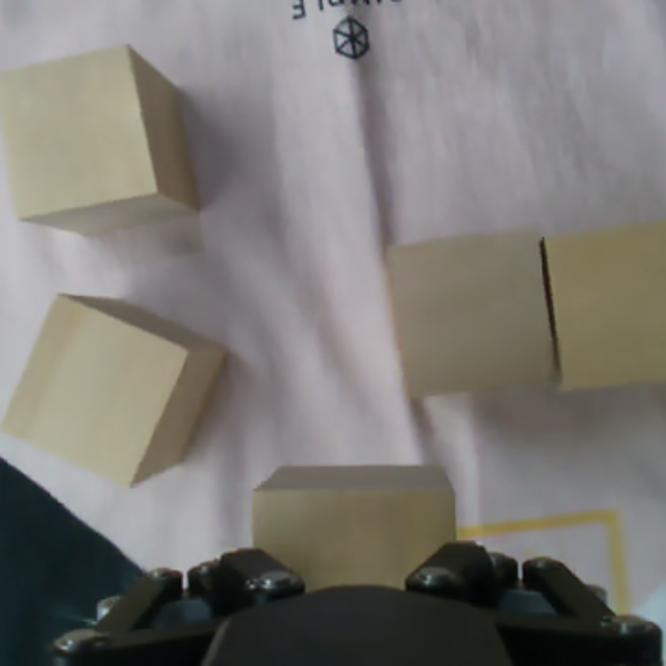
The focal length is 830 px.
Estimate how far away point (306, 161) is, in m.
0.38
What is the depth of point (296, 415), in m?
0.39
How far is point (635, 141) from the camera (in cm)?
37.0
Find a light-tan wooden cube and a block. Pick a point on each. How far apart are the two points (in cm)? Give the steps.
Light-tan wooden cube: pixel (465, 280), depth ≈ 32.1 cm
Block: pixel (124, 370), depth ≈ 33.3 cm
Difference across the image ≈ 13.9 cm
Depth difference = 33.3 − 32.1 = 1.2 cm
Total distance = √(difference across the image² + depth difference²) = √(13.9² + 1.2²) = 14.0 cm
